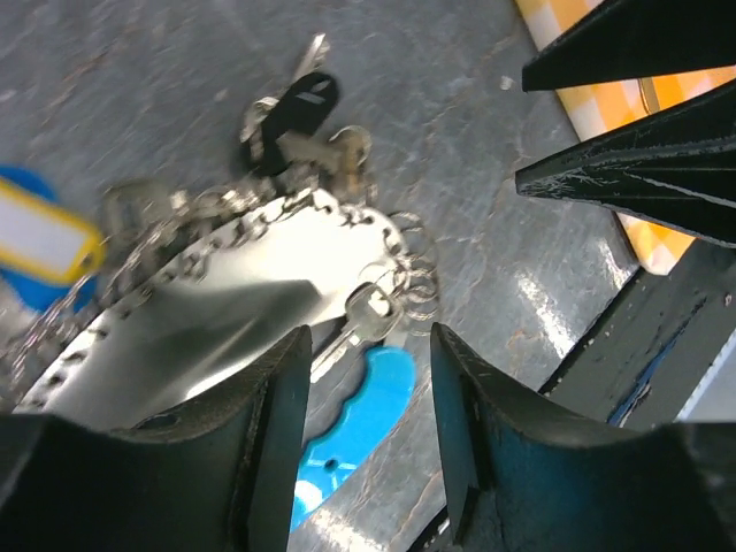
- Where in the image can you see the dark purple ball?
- This image doesn't seem to have a dark purple ball in it.
- Tell me the distance from the viewpoint to the black-headed key at (301, 102). Answer in metres.
- Looking through the camera, the black-headed key at (301, 102) is about 0.165 m away.
- At which pixel can you see a silver key, and how far away, in metres?
- (368, 308), 0.200 m
- Is pixel (645, 228) out past 0.6 m from the camera?
- no
